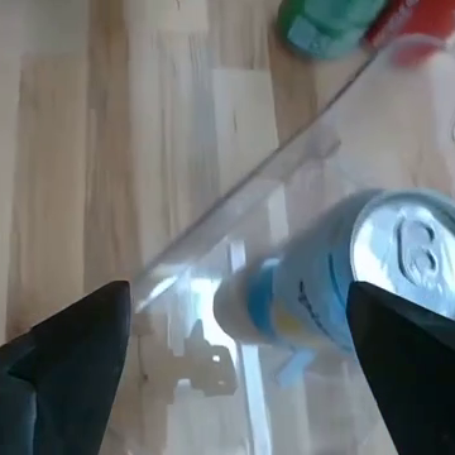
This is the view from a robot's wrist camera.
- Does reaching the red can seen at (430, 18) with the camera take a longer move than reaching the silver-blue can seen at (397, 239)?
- yes
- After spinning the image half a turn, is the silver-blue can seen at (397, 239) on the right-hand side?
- no
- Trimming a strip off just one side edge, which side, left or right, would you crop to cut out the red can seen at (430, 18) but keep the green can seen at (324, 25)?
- right
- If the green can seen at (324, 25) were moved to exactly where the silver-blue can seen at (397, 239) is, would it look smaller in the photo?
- no
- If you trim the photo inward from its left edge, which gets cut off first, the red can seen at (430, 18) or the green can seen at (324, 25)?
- the green can
